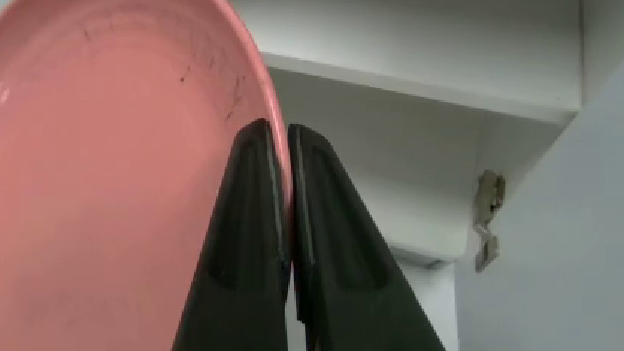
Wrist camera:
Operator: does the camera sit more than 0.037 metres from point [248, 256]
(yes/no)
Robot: yes
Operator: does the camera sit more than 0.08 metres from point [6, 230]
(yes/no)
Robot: yes
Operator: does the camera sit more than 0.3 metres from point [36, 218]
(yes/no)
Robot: no
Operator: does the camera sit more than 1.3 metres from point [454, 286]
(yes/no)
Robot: no
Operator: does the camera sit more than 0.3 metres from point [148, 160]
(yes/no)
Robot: no
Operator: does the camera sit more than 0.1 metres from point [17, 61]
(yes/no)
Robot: yes
